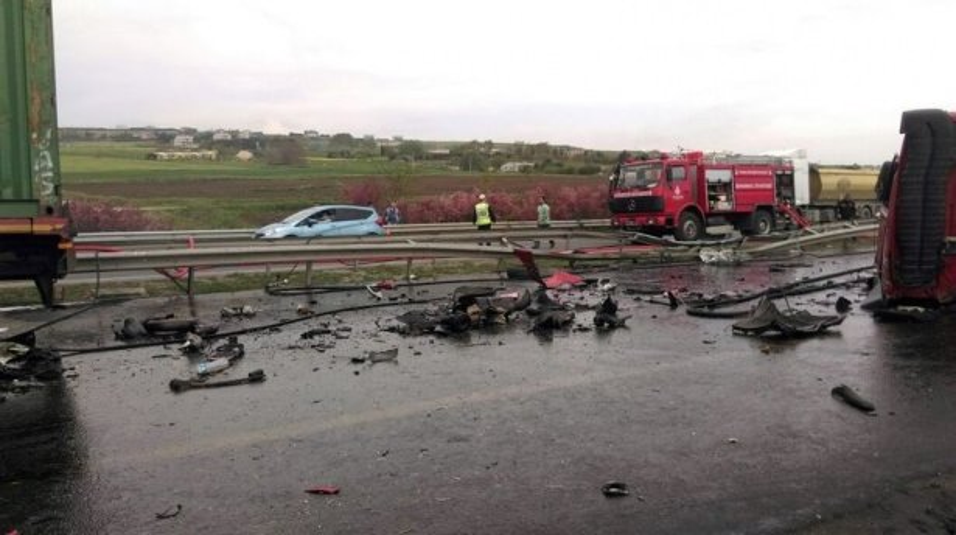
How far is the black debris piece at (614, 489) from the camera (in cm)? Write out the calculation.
Endpoints: (601, 490), (629, 488)
Actual size: about 14.2 cm
Apparent size = sqrt((629 - 601)^2 + (490 - 488)^2) = 28 px
Focal length: about 780 px
Depth = focal length * actual size / apparent size = 780 * 14.2 / 28 = 395.6 cm
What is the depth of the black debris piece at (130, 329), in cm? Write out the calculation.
Endpoints: (113, 331), (147, 331)
Actual size: about 36.1 cm
Apparent size = 147 - 113 = 34 px
Depth = focal length * actual size / apparent size = 780 * 36.1 / 34 = 828.2 cm
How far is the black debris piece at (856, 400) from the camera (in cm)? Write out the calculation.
Endpoints: (832, 387), (876, 410)
Actual size: about 35.2 cm
Apparent size = sqrt((876 - 832)^2 + (410 - 387)^2) = 50 px
Depth = focal length * actual size / apparent size = 780 * 35.2 / 50 = 549.1 cm
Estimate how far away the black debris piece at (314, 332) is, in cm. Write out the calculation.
Endpoints: (299, 337), (330, 328)
Actual size: about 34.9 cm
Apparent size = sqrt((330 - 299)^2 + (337 - 328)^2) = 32 px
Depth = focal length * actual size / apparent size = 780 * 34.9 / 32 = 850.7 cm
